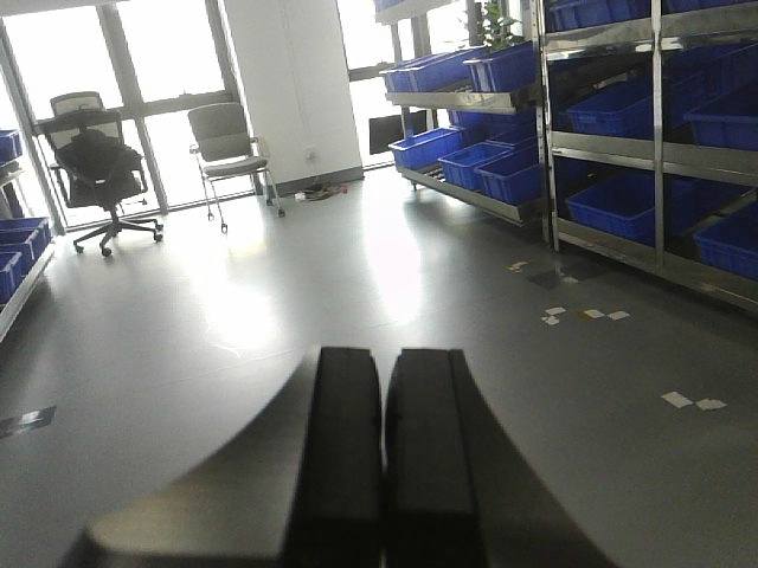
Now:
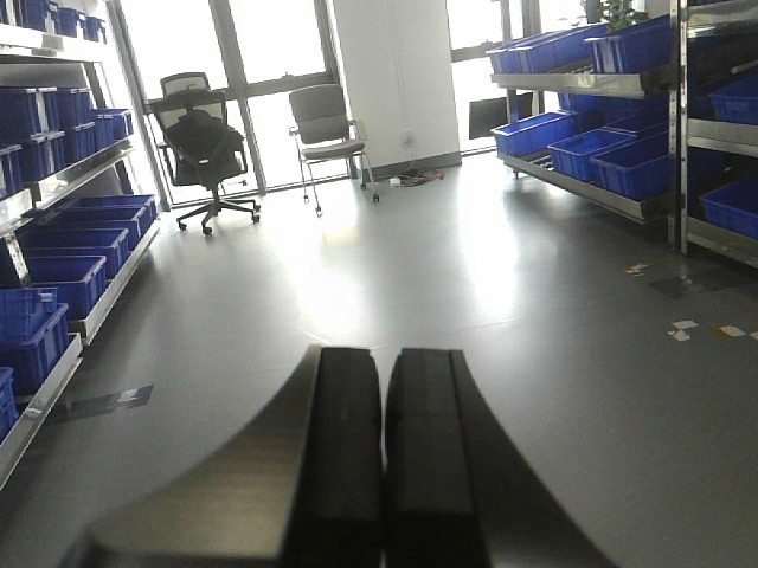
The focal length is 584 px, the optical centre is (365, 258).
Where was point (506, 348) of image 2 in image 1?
[405, 343]
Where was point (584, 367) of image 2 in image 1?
[473, 353]
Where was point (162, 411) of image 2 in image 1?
[68, 430]
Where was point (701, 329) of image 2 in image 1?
[569, 314]
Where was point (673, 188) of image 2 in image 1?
[544, 193]
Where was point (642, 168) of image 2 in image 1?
[518, 176]
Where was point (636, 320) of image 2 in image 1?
[517, 310]
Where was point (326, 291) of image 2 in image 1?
[234, 304]
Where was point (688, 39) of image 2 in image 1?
[548, 62]
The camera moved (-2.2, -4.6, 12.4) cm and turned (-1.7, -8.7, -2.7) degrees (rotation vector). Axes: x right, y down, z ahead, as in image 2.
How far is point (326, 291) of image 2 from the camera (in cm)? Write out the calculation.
Match in image 1: (234, 304)
Lens distortion: small
Without the rotation = (234, 304) rotated by (1.7, 8.7, 2.7) degrees = (323, 282)
Shift in y = 282 − 291 = -9 px, too small to triangulate
Estimated depth ≈ 278.7 cm
